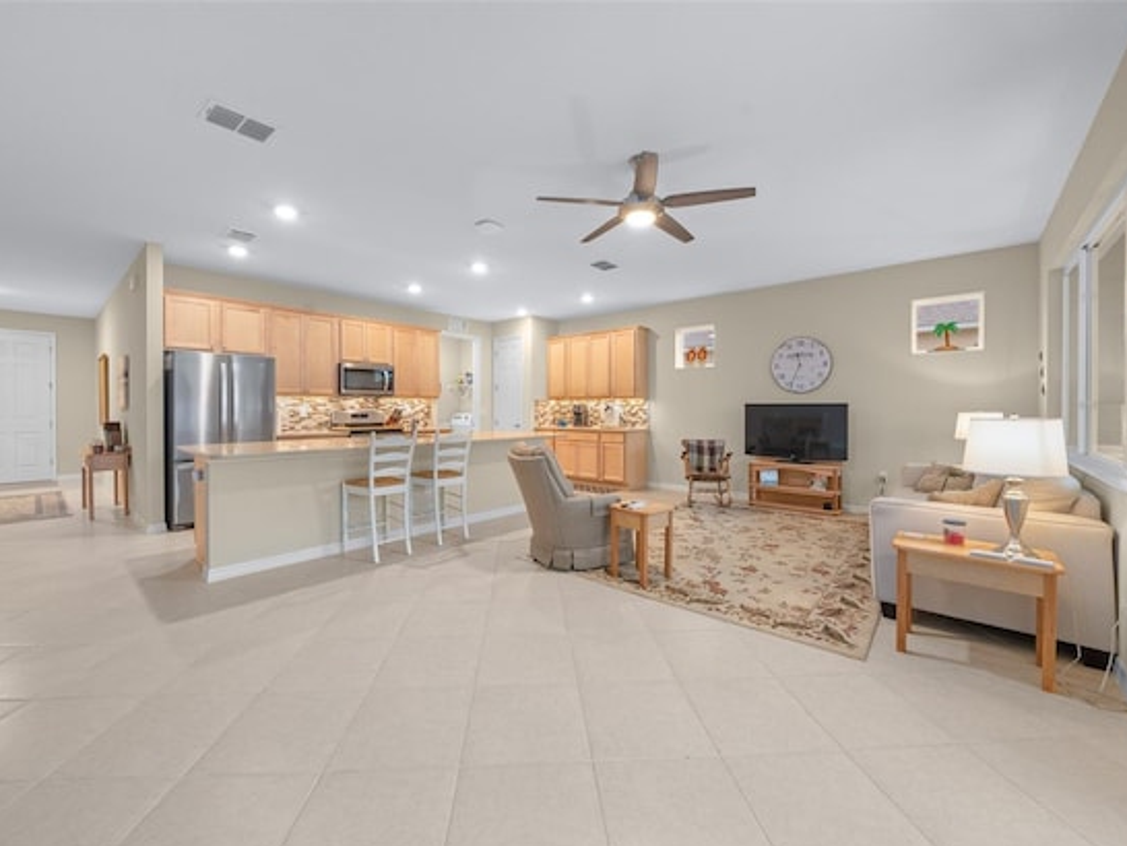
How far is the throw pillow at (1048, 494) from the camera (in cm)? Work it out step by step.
Opposite edges: (1023, 489), (1081, 485)
Real size ≈ 31.2 cm
Size in the image = sqrt((1081 - 1023)^2 + (489 - 485)^2) = 58 px
Focal length ≈ 520 px
Distance = focal length * real size / size in the image = 520 * 31.2 / 58 = 279.7 cm
